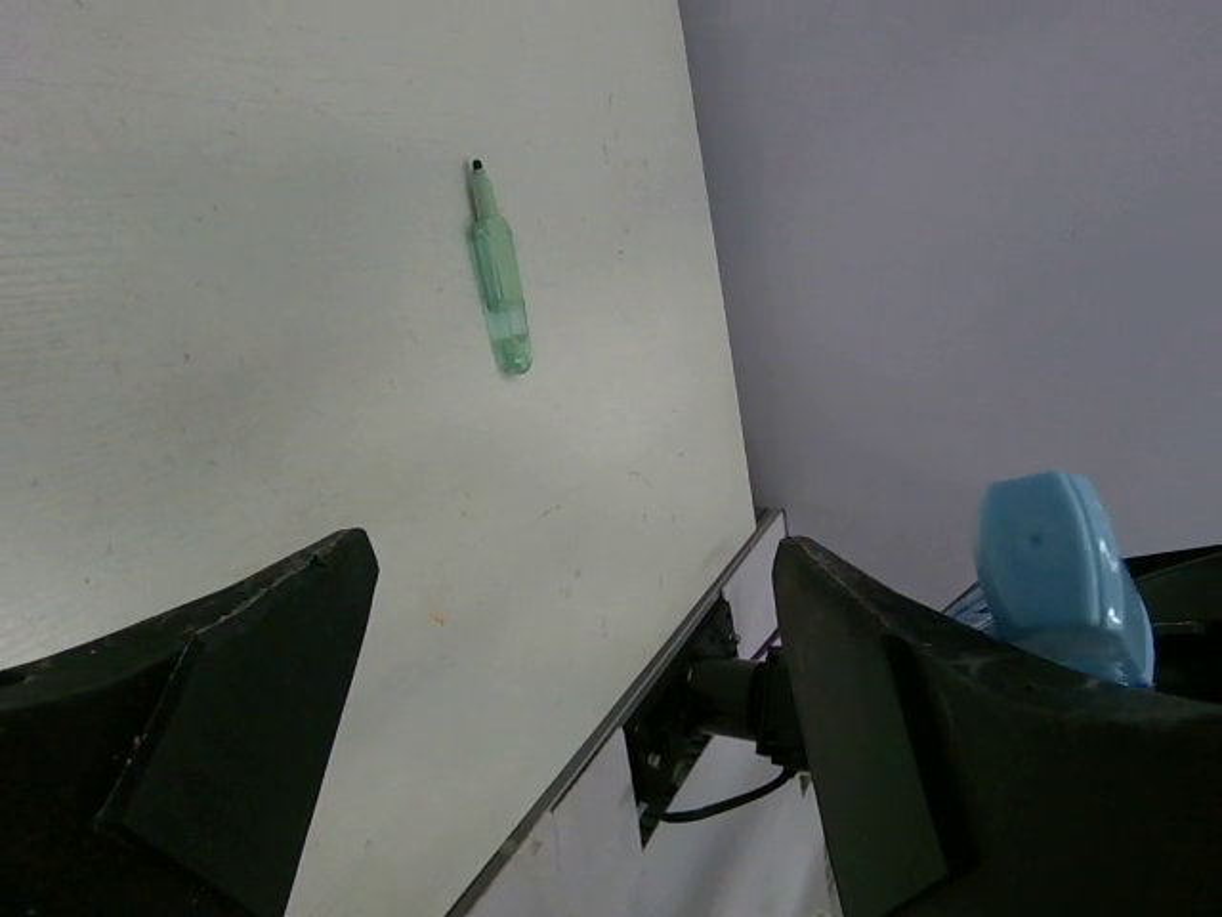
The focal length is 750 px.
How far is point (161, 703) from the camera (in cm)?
8.0
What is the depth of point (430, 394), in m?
0.38
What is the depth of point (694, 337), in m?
0.66
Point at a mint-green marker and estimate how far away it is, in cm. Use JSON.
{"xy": [493, 249], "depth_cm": 40.3}
